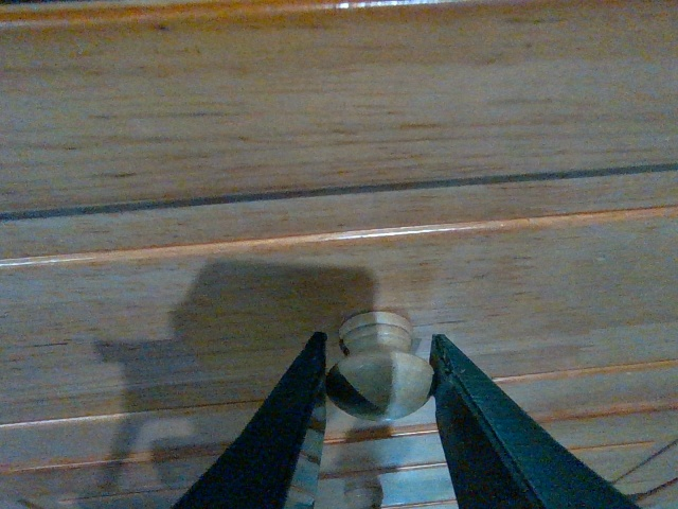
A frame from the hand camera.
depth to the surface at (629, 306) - 10.9 cm
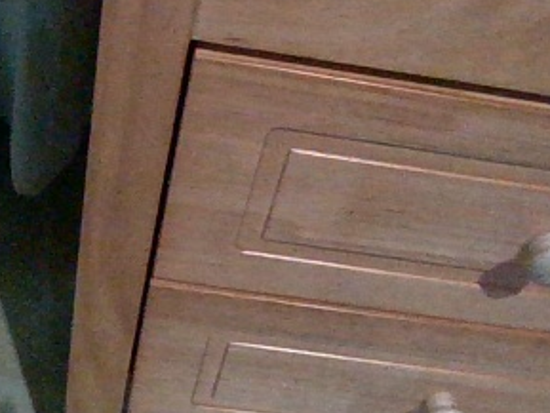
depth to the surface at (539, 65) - 31.7 cm
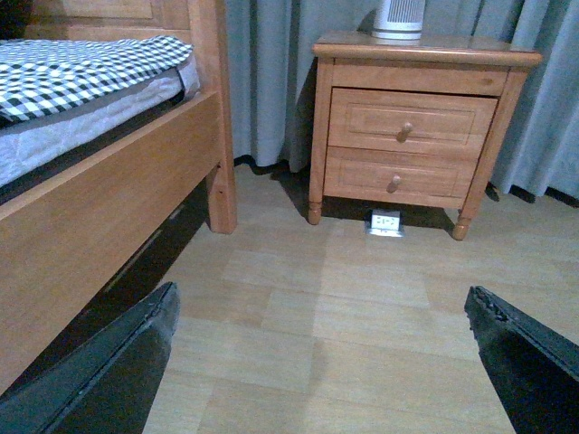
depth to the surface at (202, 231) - 106.0 cm
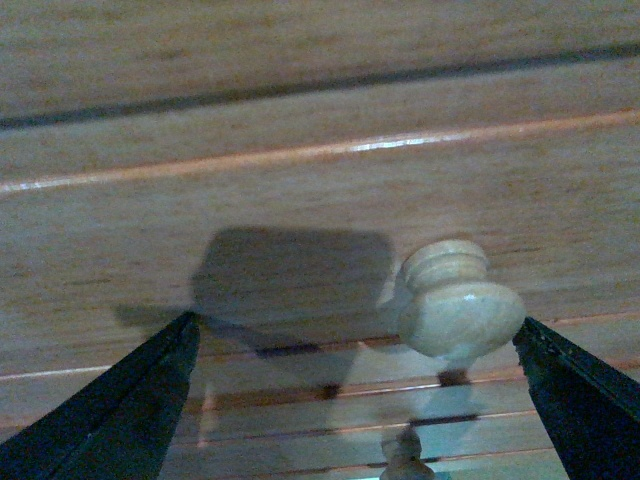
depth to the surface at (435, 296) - 7.3 cm
